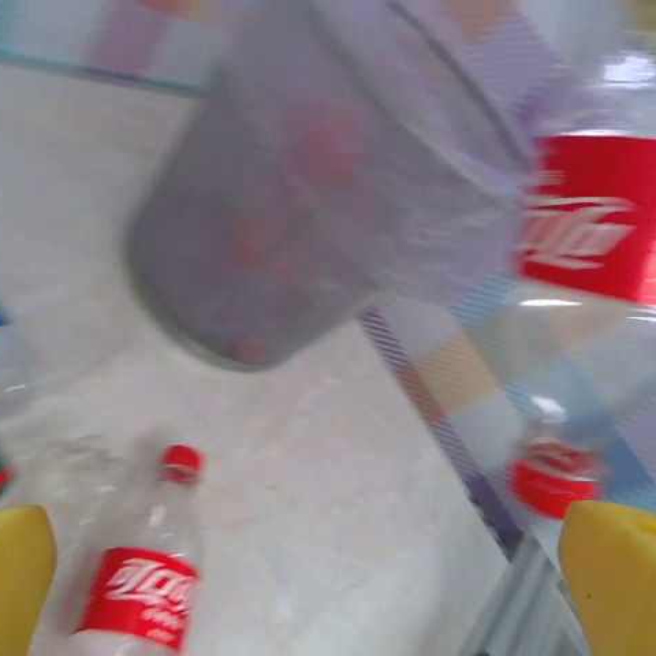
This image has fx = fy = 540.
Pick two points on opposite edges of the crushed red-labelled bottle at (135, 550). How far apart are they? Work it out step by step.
True size ~ 7.9 cm
Opposite edges: (91, 549), (201, 553)
Size in the image = sqrt((201 - 91)**2 + (553 - 549)**2) = 110 px
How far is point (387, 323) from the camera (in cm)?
75.3
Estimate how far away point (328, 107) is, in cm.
29.8
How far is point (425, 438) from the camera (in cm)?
64.6
